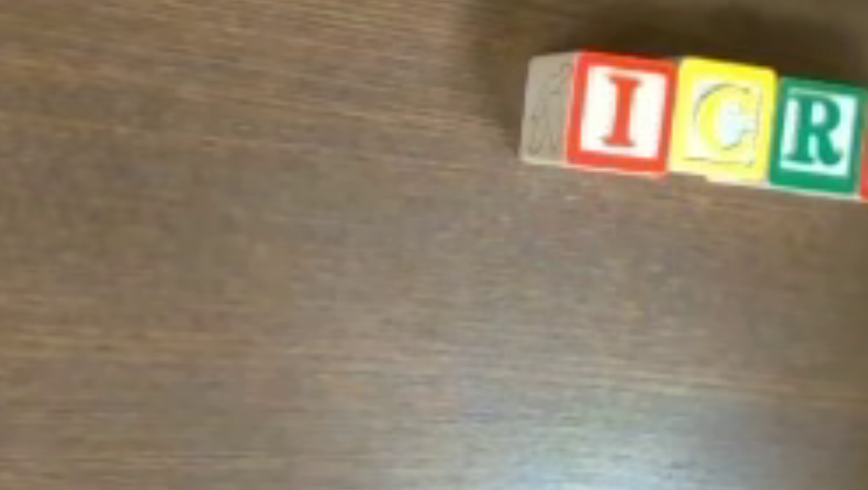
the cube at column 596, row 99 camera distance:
29.3 centimetres
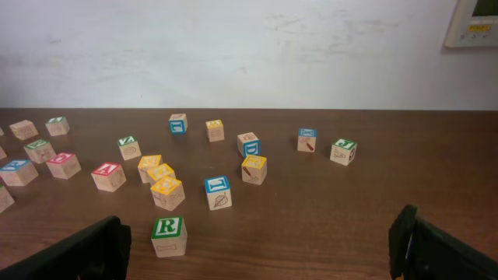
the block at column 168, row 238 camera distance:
26.7 centimetres
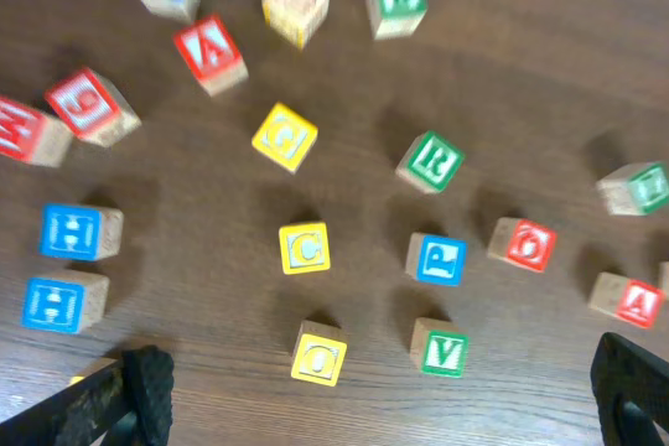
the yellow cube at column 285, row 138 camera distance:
25.2 centimetres
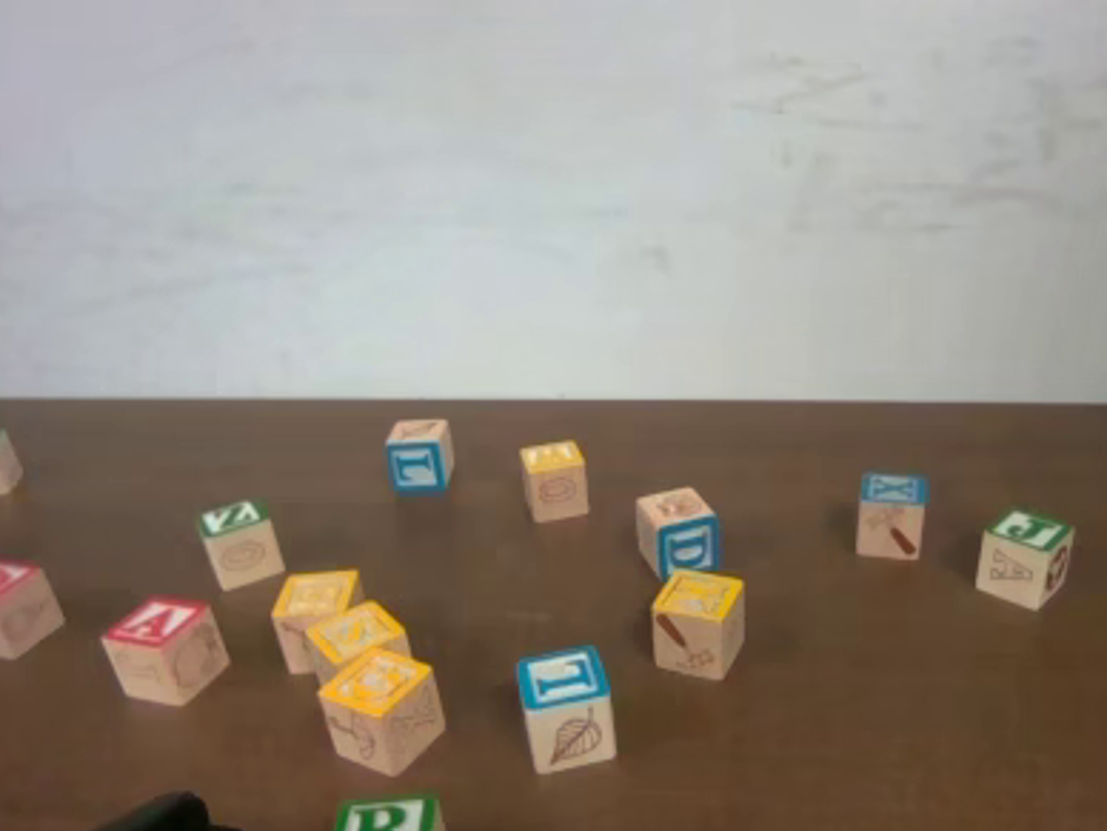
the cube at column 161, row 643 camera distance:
36.7 centimetres
